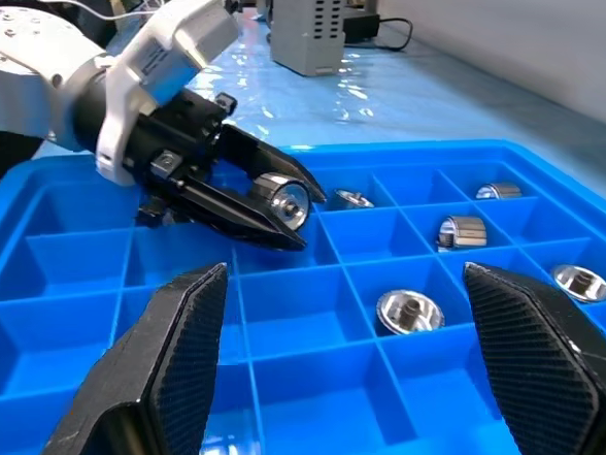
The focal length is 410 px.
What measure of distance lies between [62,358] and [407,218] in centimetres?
19.9

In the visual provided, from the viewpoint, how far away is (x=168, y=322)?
71 millimetres

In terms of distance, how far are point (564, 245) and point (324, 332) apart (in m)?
0.15

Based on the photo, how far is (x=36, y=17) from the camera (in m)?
0.23

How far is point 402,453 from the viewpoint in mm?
119

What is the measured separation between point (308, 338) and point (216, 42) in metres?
0.15

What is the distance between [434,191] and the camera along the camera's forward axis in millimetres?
305

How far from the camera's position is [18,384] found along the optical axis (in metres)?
0.17

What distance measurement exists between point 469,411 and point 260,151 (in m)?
0.18

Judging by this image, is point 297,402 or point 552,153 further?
point 552,153

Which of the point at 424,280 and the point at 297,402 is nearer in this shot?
the point at 297,402

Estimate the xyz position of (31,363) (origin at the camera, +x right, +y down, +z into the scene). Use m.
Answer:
(-0.124, 0.062, 0.181)

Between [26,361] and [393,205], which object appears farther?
[393,205]

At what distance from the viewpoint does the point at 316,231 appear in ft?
0.81

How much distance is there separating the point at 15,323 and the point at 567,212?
0.31 meters

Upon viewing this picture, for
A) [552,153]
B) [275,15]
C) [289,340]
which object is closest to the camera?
[289,340]

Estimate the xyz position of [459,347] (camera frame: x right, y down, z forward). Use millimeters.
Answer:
(71, 55, 186)

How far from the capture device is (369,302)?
222mm

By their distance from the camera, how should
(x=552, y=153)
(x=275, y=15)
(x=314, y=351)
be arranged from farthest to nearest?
(x=275, y=15)
(x=552, y=153)
(x=314, y=351)

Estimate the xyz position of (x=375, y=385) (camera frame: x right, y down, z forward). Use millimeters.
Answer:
(31, 68, 174)

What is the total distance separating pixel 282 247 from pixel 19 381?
0.14 m

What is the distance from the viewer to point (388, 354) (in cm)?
17.6

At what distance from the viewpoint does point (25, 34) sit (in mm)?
213
